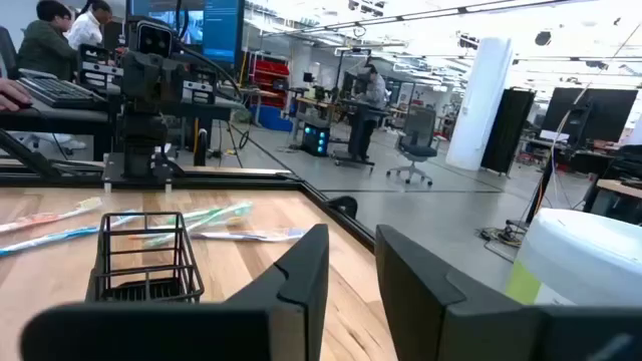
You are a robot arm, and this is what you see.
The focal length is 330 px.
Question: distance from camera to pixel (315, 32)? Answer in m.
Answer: Its depth is about 5.72 metres.

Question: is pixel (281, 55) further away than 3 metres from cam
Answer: Yes.

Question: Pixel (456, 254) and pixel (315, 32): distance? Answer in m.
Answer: Around 4.55 metres.

